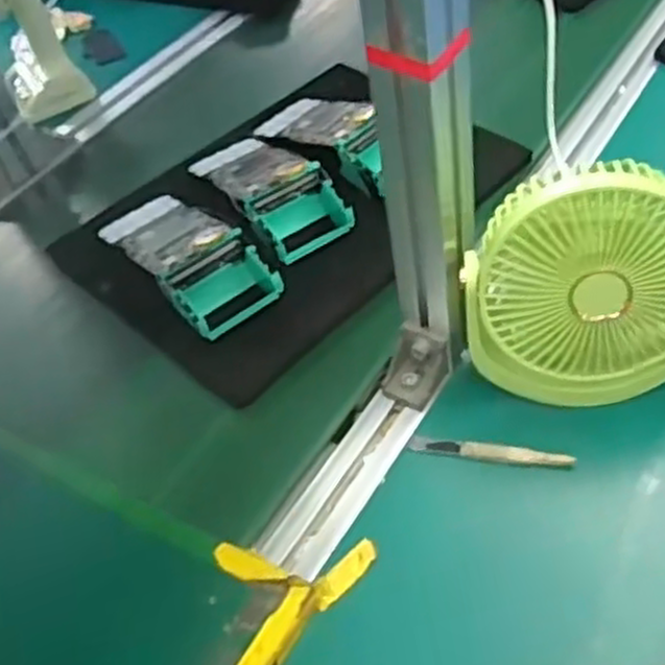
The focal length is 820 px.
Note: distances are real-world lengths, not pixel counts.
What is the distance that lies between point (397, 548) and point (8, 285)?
42.5 cm

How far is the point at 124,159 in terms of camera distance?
0.86 meters

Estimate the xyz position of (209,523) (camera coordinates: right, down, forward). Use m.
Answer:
(-0.074, 0.121, 0.541)

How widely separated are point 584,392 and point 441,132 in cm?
21.6

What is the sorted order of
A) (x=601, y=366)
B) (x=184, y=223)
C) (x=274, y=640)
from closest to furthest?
(x=274, y=640) → (x=601, y=366) → (x=184, y=223)

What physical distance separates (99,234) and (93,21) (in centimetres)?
39.3

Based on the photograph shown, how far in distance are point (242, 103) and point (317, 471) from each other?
0.49 meters

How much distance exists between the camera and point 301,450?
57.9 cm

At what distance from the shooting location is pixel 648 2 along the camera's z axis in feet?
2.92

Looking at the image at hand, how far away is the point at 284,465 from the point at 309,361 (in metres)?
0.09

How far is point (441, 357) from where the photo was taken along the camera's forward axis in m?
0.58

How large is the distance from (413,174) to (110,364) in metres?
0.31

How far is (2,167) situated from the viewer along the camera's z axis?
793 millimetres

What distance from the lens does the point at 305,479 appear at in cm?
56.4

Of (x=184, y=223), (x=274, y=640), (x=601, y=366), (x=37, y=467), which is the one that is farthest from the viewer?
(x=184, y=223)

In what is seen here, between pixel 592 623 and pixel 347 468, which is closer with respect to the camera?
pixel 592 623

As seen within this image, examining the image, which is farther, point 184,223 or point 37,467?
point 184,223

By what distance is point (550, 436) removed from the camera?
551 millimetres

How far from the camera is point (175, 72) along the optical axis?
912mm

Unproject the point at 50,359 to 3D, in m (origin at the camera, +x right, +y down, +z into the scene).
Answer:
(-0.211, 0.020, 0.679)

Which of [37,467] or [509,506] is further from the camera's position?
[37,467]

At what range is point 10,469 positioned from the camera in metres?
0.59

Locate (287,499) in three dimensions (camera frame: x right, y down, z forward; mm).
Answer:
(-26, 110, 555)
